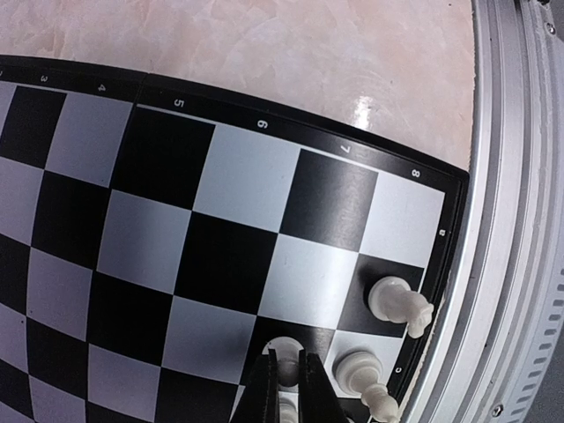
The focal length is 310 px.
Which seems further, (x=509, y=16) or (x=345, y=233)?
(x=509, y=16)

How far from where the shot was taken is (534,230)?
14.5cm

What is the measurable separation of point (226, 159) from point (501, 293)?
0.538ft

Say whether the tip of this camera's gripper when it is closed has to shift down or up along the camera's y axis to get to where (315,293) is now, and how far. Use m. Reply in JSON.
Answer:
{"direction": "up", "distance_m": 0.021}

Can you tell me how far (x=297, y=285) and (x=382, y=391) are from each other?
0.051 meters

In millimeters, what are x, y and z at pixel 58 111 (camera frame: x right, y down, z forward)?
(-89, -40, 97)

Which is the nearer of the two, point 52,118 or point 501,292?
point 52,118

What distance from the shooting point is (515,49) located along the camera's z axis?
142mm

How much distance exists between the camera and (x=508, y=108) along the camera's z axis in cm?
14.1

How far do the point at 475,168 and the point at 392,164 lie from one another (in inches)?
2.44

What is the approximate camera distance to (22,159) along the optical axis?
0.312 feet

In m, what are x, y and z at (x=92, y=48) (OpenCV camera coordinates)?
(-0.088, -0.076, 0.112)

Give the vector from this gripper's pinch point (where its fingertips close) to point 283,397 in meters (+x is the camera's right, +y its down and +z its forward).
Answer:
(-0.001, 0.025, 0.018)

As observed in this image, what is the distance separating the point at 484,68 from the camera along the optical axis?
0.457 feet

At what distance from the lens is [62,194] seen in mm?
98

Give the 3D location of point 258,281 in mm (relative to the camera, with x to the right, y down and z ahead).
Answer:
(-9, 25, 110)

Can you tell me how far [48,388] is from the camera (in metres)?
0.098

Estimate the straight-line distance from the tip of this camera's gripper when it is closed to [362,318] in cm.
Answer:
3.8

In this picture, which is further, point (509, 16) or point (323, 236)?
point (509, 16)

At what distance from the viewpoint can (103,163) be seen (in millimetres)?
101

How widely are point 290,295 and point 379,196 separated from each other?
0.050 metres

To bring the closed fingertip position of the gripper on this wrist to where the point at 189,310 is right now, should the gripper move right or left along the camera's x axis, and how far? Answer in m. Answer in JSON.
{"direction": "left", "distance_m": 0.035}

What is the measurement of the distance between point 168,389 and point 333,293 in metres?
0.077

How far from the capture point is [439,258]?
12.0 cm
